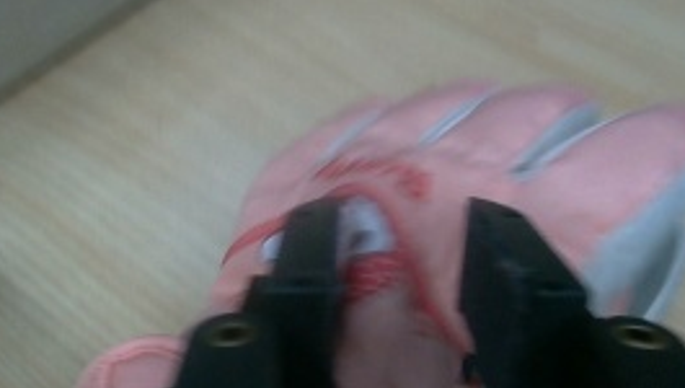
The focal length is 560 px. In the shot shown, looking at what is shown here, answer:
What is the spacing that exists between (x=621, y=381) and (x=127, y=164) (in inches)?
8.01

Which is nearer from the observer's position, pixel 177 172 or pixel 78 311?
pixel 78 311

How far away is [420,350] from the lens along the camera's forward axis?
0.391ft

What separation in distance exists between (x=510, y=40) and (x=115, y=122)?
183mm

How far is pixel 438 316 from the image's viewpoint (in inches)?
4.74

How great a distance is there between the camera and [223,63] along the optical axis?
0.256 meters

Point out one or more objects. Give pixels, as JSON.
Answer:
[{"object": "pink glove", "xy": [523, 172]}]

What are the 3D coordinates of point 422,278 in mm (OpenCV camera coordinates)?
(18, 19, 123)

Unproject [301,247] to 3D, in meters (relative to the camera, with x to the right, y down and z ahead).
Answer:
(-0.006, 0.008, 0.088)

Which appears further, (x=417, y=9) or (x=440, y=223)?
(x=417, y=9)

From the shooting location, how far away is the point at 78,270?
0.199m

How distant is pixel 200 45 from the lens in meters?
0.262

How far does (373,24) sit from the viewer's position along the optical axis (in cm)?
27.3

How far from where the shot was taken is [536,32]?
27.3 cm

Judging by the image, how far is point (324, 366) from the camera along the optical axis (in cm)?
7.5

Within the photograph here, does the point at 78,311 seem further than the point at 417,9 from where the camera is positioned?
No

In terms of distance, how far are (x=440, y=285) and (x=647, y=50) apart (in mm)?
211

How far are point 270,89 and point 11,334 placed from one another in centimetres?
13.7
